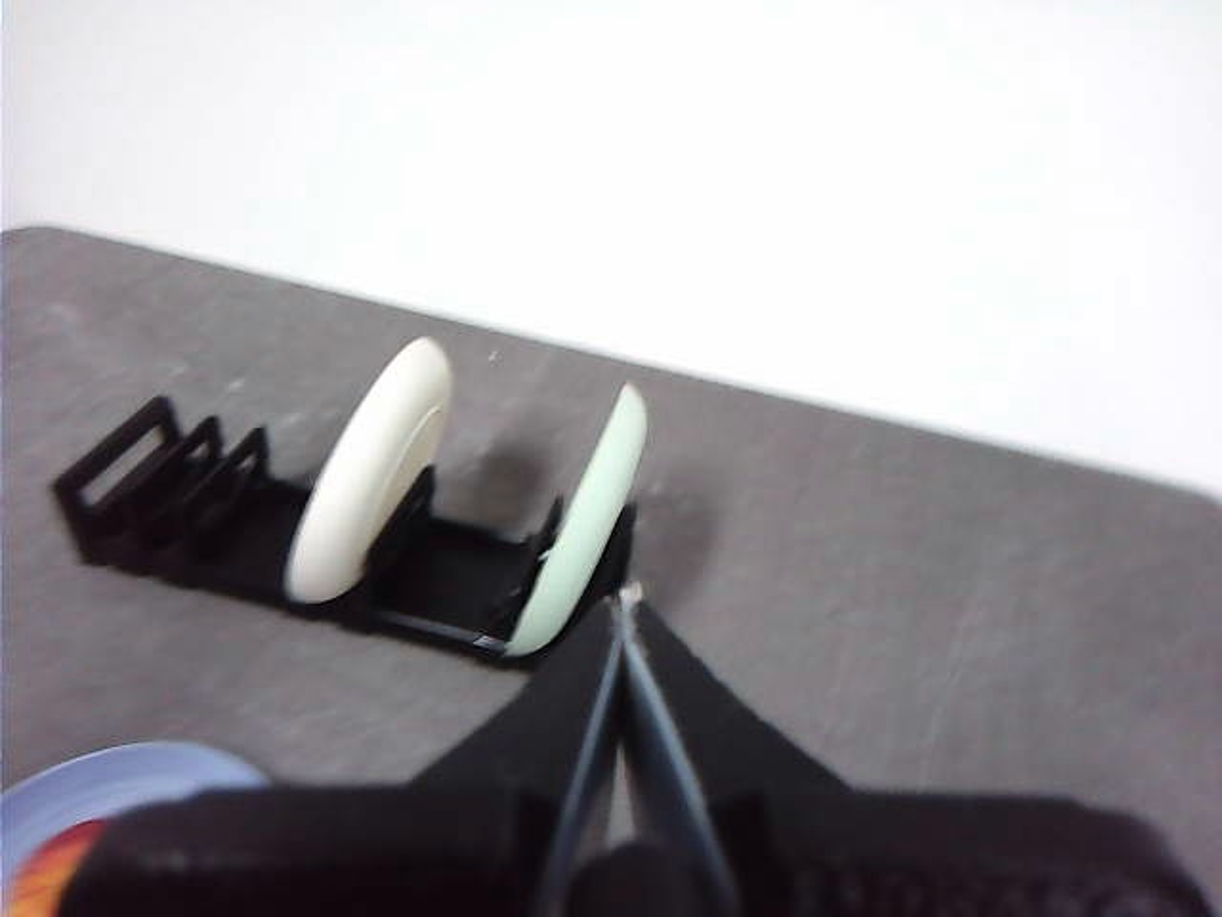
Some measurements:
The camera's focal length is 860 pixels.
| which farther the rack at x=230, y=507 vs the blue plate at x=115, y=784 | rack |
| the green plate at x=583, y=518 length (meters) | 0.173 |
